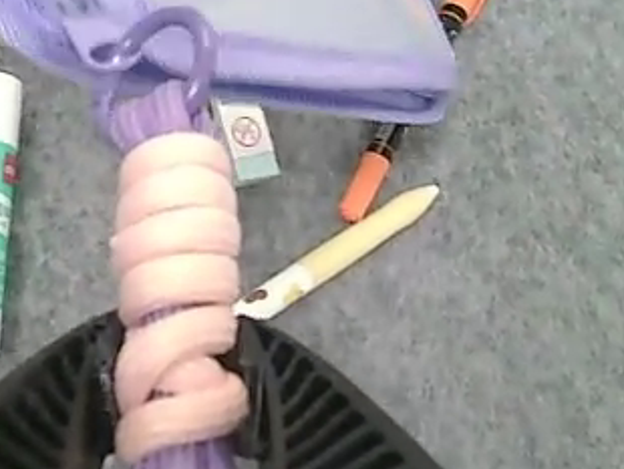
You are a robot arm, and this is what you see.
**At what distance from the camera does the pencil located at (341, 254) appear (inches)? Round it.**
It's about 12 in away.

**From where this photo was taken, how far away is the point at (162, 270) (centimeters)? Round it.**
It's 12 cm away.

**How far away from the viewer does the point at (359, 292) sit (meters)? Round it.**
It's 0.32 m away.

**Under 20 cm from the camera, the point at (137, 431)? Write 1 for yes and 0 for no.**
1

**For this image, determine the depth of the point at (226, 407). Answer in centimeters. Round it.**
12 cm or so.

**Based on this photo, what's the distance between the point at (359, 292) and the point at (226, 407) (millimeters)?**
Somewhere around 208 mm.

